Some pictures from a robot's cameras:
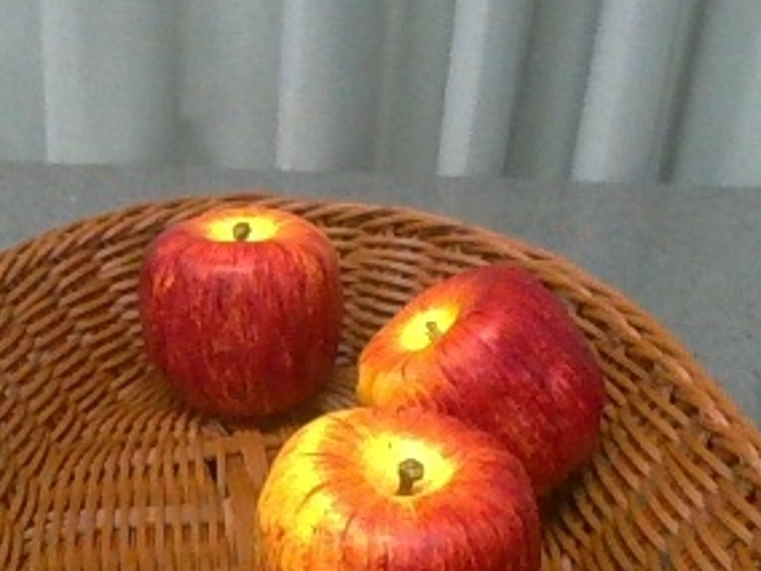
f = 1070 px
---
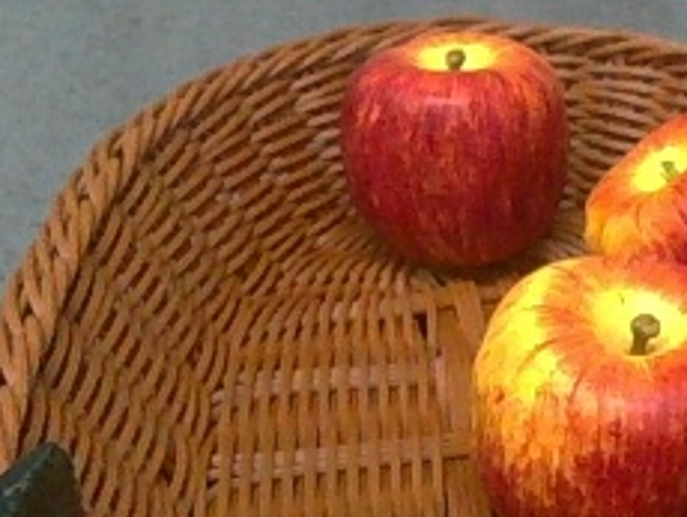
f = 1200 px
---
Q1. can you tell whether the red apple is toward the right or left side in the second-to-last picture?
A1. left

